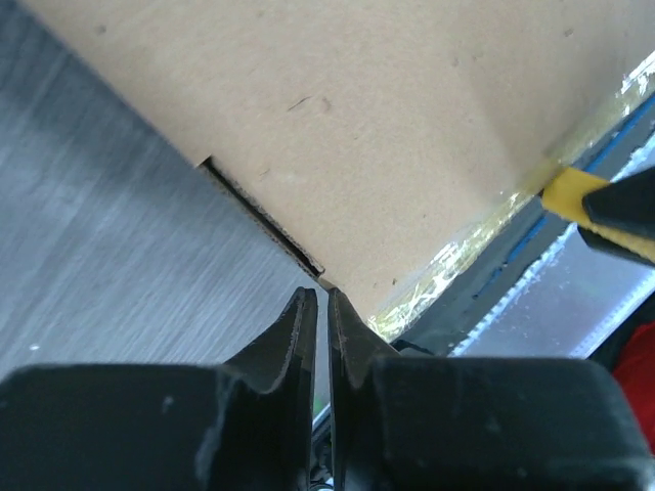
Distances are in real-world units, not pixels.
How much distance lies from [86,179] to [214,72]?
60 mm

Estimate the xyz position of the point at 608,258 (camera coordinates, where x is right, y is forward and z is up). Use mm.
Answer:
(330, 468, -12)

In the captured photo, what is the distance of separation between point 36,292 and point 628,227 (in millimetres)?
230

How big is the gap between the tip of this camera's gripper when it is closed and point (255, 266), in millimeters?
65

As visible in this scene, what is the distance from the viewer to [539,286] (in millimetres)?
408

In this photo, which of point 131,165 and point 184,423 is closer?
point 184,423

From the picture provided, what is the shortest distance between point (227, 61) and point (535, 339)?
501 mm

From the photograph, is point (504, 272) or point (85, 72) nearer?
point (85, 72)

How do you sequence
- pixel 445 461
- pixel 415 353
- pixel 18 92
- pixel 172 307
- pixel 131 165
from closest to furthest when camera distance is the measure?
pixel 445 461
pixel 18 92
pixel 131 165
pixel 172 307
pixel 415 353

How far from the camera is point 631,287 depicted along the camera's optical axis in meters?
0.60

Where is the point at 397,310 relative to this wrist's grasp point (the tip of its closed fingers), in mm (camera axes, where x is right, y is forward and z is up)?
(35, 34, -10)

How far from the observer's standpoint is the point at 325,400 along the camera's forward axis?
32.1cm

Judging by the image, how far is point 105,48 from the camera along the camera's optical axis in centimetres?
11.5

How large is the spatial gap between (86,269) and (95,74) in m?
0.08

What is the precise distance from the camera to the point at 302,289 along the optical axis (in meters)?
0.14

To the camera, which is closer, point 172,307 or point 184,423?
point 184,423

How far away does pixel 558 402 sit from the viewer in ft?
0.11

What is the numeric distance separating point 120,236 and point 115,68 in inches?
2.63

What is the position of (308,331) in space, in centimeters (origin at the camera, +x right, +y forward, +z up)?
(-0.5, 10.9, -2.3)

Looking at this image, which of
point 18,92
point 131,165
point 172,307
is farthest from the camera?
point 172,307

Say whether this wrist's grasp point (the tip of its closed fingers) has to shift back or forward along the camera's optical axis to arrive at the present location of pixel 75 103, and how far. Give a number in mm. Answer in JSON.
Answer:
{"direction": "back", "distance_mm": 22}

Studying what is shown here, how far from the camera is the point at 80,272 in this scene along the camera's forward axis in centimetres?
15.9

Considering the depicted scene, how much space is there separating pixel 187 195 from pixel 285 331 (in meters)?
0.09

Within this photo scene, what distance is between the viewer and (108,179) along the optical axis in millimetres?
146

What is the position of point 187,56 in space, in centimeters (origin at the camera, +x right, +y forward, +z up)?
(-4.4, 12.5, 6.0)

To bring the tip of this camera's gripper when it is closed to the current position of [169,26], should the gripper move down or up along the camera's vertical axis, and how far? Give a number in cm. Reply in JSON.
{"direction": "up", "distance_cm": 8.4}

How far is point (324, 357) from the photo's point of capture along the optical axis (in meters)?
0.28
